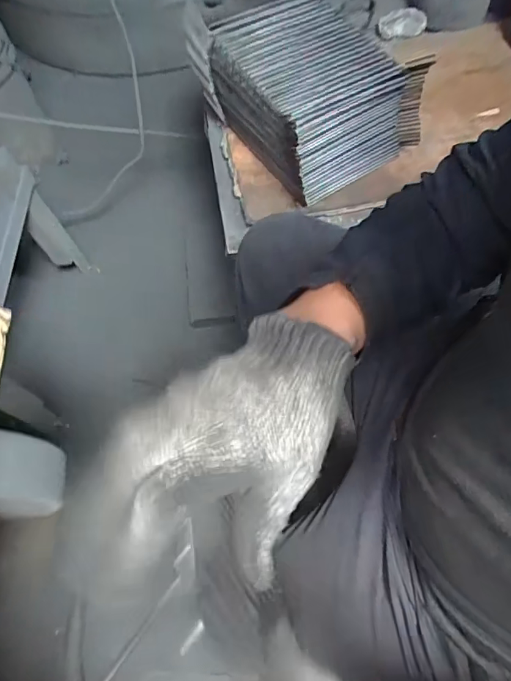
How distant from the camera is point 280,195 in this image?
0.73 metres

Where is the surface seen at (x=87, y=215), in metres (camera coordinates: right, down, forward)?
(-0.432, -0.324, 1.266)

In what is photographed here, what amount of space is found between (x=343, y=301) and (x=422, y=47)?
786mm

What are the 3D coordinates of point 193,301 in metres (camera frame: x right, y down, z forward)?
(-0.163, -0.104, 1.288)

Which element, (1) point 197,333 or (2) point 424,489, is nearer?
(2) point 424,489

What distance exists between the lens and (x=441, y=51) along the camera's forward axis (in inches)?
33.97

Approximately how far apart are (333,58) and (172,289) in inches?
30.90

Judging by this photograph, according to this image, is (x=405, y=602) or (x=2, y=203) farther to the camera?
(x=2, y=203)

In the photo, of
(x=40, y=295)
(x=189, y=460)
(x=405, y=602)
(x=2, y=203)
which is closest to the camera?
(x=189, y=460)

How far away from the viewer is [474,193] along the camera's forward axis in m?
0.36

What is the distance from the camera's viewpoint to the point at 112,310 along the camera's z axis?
127.0 cm

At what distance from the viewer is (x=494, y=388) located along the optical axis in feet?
1.08

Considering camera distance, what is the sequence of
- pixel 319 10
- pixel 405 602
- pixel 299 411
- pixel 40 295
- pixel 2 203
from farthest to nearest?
pixel 40 295 → pixel 2 203 → pixel 319 10 → pixel 405 602 → pixel 299 411

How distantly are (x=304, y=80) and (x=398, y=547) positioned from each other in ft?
1.90

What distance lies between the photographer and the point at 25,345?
1116 millimetres

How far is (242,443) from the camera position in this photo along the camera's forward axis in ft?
0.81

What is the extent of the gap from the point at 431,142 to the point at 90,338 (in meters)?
0.90

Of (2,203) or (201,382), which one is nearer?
(201,382)

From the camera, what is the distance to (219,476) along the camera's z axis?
240 millimetres

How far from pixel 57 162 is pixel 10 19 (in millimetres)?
458

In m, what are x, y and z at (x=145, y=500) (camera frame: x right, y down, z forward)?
(-0.050, 0.074, 0.226)

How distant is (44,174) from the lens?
1.45 m

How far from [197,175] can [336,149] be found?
784 millimetres
